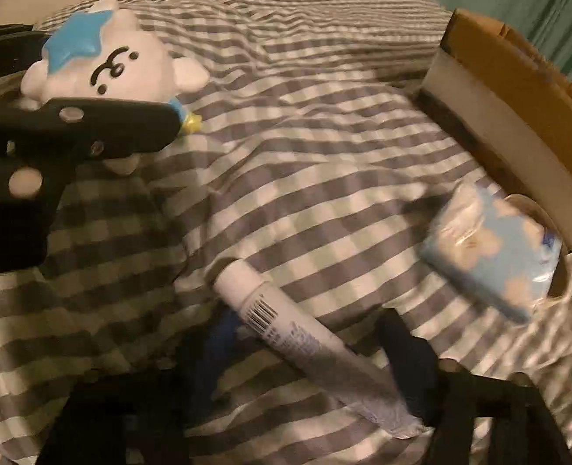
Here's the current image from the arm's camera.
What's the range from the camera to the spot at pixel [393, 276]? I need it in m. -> 0.112
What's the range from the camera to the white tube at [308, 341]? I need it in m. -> 0.087
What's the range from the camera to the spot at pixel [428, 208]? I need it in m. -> 0.129
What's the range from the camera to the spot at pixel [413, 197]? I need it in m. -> 0.130
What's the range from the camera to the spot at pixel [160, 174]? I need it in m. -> 0.117
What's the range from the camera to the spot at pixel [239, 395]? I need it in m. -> 0.089
